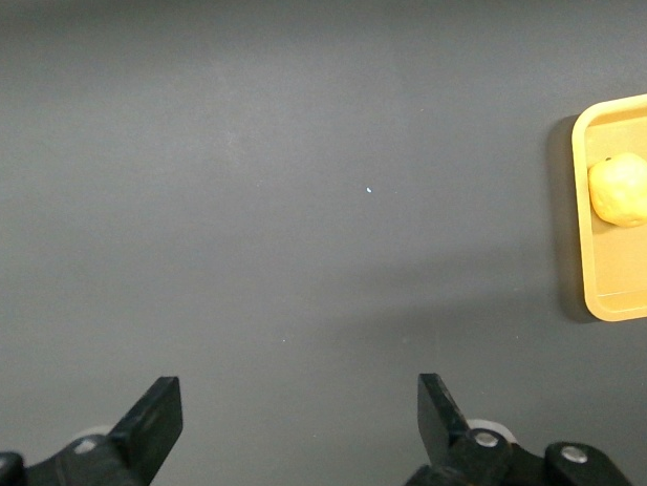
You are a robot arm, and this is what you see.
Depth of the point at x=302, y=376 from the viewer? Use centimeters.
53.4 centimeters.
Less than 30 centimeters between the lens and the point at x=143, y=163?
No.
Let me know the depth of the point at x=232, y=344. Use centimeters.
53.2 centimeters.
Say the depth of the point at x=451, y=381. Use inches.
20.8 inches.
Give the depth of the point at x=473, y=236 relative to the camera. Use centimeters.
50.6 centimeters.
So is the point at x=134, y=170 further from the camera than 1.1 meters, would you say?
No.
